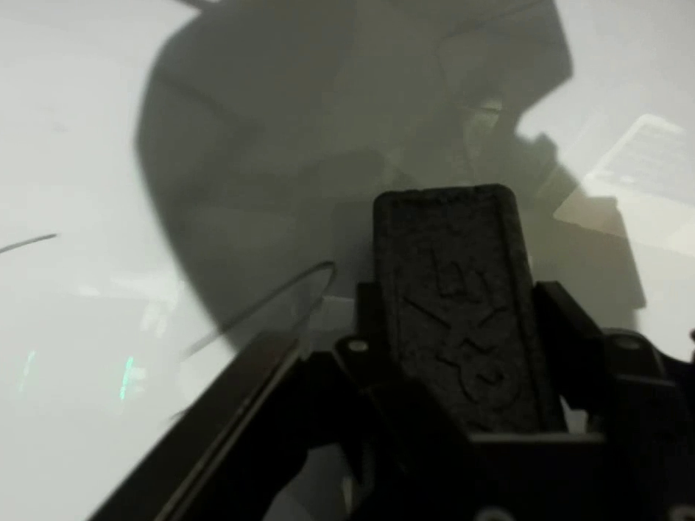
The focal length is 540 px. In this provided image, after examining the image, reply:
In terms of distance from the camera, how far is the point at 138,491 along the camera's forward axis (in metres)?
0.08

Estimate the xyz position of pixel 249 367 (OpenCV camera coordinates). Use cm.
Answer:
(-2.0, 2.2, 11.3)

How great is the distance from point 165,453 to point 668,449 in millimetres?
81

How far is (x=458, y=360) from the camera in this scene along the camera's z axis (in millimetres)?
140

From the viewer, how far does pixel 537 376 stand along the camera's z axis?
137 mm

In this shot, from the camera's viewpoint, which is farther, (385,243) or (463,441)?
(385,243)

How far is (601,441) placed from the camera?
0.318 ft

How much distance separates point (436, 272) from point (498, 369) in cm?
3.2

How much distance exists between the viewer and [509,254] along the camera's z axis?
0.15 m

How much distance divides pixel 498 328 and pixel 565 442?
51 millimetres

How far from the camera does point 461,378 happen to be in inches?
5.43

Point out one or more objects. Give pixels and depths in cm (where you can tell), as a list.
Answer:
- dark rectangular block (450, 233): 16.0 cm
- hooked stroke (265, 299)

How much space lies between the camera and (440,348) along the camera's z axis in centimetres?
14.2

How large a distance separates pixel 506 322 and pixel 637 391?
0.05 metres

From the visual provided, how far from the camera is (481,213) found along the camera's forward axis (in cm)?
16.4

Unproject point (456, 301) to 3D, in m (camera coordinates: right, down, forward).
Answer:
(0.030, 0.011, 0.148)

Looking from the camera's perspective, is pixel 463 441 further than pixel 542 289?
No
